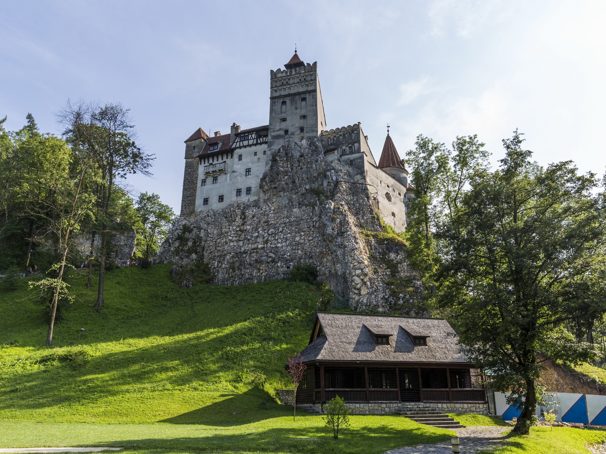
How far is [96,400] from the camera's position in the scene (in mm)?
22739

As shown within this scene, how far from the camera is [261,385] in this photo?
89.3 ft

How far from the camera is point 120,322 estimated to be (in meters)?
37.2

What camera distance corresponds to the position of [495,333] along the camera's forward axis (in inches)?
766

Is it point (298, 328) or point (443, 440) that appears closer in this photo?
point (443, 440)

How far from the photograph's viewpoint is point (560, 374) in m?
34.7

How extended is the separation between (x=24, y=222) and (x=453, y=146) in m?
48.1

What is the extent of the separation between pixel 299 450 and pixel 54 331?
28339mm

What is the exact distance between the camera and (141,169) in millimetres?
44462

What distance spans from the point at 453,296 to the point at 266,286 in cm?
2760

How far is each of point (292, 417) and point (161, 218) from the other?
51.0 metres

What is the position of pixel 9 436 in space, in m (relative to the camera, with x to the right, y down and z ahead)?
(-10.50, 7.52, 14.64)

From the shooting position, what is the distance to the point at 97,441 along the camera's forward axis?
14.0m

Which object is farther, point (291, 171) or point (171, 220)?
point (171, 220)

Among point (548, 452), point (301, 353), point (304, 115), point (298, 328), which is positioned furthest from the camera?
point (304, 115)

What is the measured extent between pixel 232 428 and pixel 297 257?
32530 millimetres

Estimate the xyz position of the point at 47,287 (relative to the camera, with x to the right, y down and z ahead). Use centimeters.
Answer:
(-2065, 489, 3299)

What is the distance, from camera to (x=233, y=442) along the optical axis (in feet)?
46.3

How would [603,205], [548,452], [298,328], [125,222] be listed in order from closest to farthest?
1. [548,452]
2. [603,205]
3. [298,328]
4. [125,222]

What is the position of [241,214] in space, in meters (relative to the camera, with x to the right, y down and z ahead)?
(-8.42, -1.72, 55.81)

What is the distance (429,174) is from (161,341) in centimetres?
3015

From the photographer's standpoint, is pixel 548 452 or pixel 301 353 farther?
pixel 301 353

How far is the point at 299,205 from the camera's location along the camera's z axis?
177 feet
